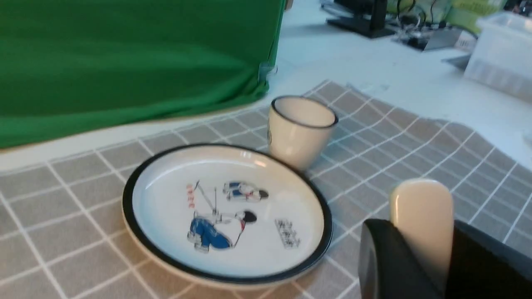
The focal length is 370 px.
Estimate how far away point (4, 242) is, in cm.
26.9
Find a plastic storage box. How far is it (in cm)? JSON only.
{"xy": [499, 67], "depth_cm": 95.8}
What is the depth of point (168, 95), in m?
0.45
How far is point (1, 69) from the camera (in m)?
0.32
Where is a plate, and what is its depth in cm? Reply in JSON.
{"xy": [227, 218], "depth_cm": 33.9}
